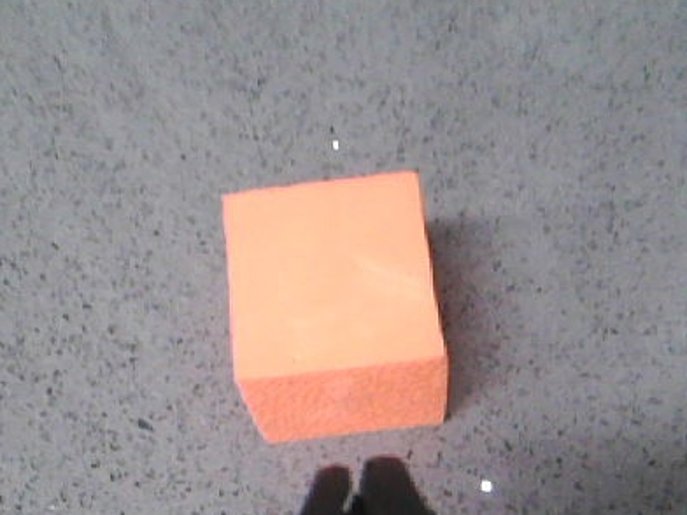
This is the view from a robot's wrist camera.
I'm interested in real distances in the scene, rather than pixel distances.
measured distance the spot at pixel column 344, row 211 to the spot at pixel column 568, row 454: 10.7 centimeters
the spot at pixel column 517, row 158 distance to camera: 33.4 centimeters
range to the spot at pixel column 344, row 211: 25.6 centimeters
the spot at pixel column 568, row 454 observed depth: 27.5 centimeters
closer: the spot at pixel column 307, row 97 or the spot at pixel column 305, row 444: the spot at pixel column 305, row 444
